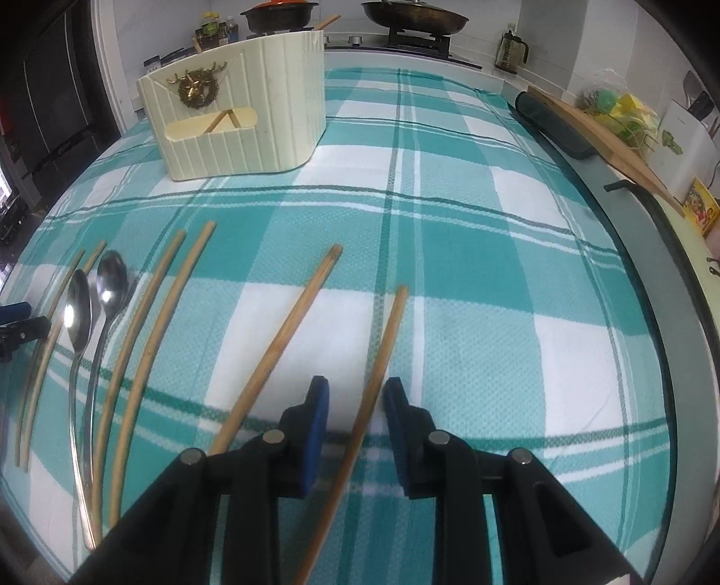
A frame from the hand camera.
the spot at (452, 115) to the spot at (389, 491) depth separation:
0.213 m.
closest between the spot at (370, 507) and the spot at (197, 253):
The spot at (370, 507).
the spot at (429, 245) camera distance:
0.173 m.
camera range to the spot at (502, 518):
0.050 m.
